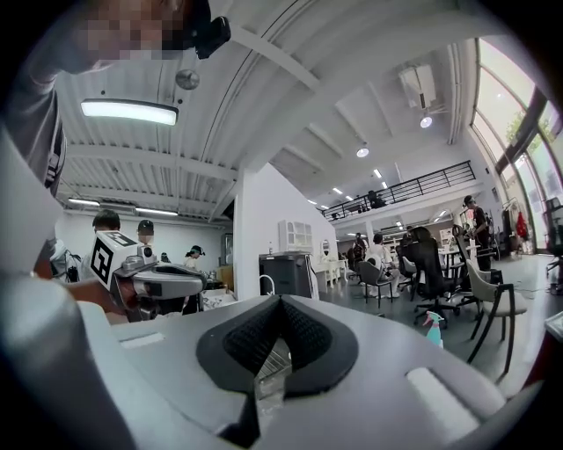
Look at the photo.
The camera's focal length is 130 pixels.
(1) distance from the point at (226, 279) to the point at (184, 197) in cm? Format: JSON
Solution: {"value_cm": 249}
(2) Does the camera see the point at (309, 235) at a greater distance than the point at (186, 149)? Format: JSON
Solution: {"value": true}
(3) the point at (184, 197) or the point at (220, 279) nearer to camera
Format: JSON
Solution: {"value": "point at (220, 279)"}
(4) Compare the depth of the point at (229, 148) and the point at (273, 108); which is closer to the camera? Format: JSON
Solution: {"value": "point at (273, 108)"}
